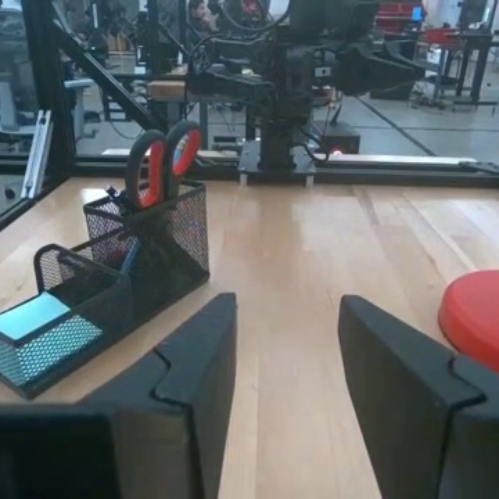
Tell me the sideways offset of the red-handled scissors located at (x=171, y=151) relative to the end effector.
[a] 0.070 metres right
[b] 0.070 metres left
[b] 0.070 metres left

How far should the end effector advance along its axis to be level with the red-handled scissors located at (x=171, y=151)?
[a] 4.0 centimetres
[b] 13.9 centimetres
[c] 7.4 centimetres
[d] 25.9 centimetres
[d] 25.9 centimetres

